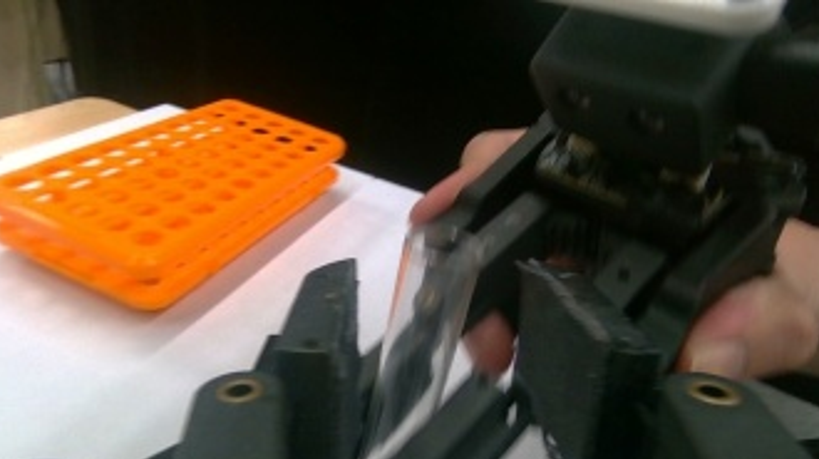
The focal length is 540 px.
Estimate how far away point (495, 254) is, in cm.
13.8
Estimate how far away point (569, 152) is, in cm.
14.4
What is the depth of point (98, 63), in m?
1.263
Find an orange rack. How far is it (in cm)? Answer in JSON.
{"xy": [137, 212], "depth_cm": 31.9}
